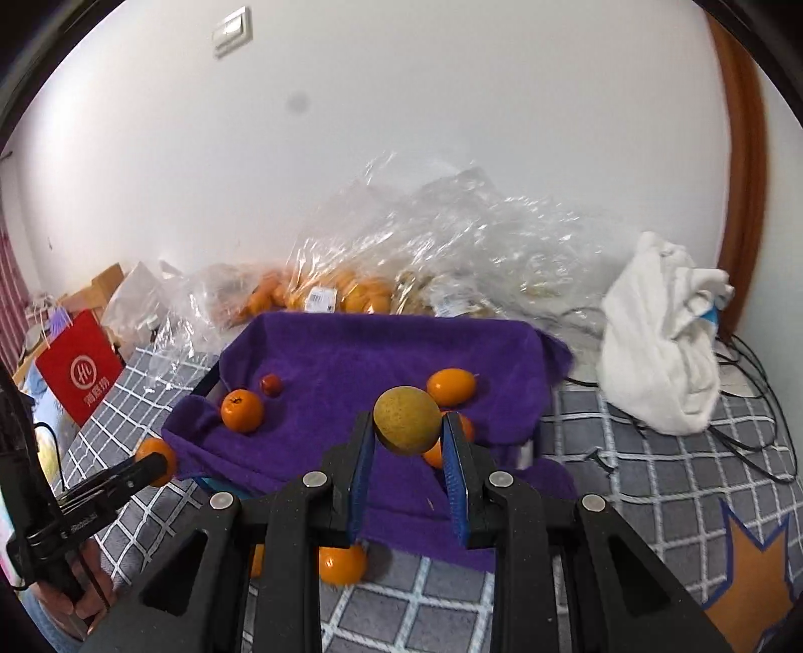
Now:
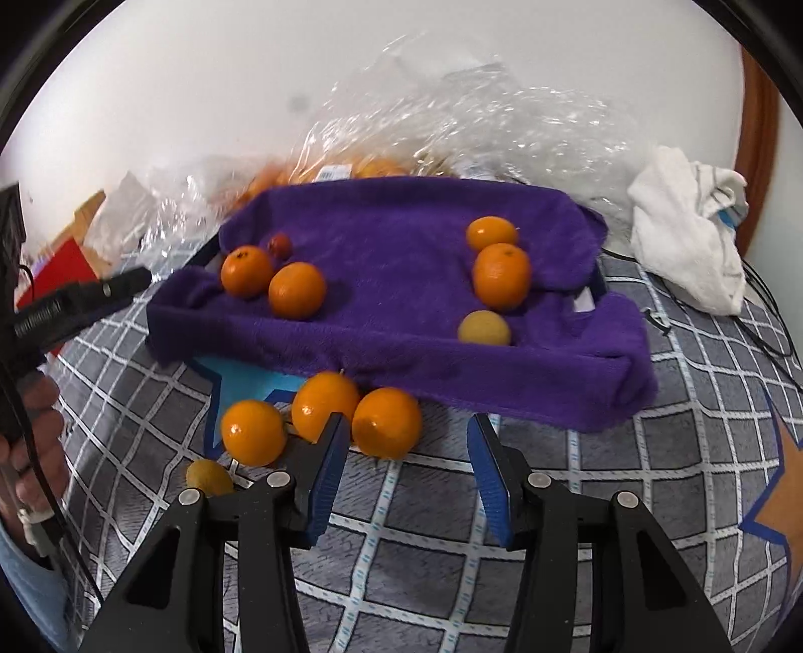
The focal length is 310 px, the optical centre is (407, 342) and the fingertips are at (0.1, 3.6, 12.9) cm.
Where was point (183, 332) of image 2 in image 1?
[192, 461]
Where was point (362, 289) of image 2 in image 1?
[336, 436]
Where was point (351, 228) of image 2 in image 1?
[332, 365]
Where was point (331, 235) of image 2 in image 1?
[316, 371]
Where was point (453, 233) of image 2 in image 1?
[420, 375]
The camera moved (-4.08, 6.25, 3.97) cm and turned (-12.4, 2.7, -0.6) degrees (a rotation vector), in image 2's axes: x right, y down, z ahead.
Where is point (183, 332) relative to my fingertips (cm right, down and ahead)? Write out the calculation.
In image 1: (192, 461)
Lens distortion: too large to triangulate
Depth ≈ 17.7 cm
Right of the camera ≈ -15.8 cm
Down from the camera ≈ -0.7 cm
Offset = (right, down, depth) - fingertips = (-15.8, -0.7, 17.7) - (0.1, 3.6, 12.9) = (-15.9, -4.3, 4.8) cm
Would the fingertips close on that exact spot? no
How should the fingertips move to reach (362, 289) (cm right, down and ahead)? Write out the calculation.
In image 1: (336, 436)
Lens distortion: too large to triangulate
Depth ≈ 21.5 cm
Right of the camera = (x - centre x) × depth / focal length = (362 - 407) × 21.5 / 310 = -3.1 cm
Down from the camera = (y - centre y) × depth / focal length = (289 - 342) × 21.5 / 310 = -3.7 cm
Offset = (right, down, depth) - fingertips = (-3.1, -3.7, 21.5) - (0.1, 3.6, 12.9) = (-3.2, -7.3, 8.6) cm
Would the fingertips close on that exact spot? no
